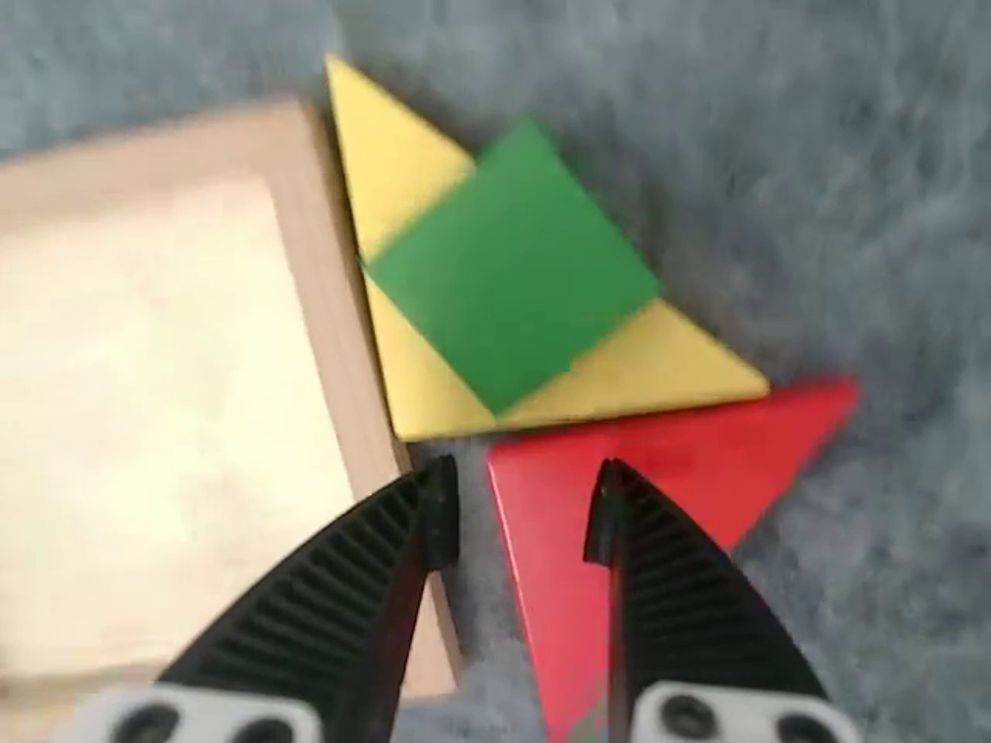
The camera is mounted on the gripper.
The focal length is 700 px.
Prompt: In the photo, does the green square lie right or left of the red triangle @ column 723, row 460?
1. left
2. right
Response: 1

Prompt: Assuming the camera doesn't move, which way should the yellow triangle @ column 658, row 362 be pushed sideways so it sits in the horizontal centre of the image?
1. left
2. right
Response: 1

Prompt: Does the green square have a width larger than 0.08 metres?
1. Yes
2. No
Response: 2

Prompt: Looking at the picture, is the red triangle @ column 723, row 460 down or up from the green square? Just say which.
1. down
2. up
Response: 1

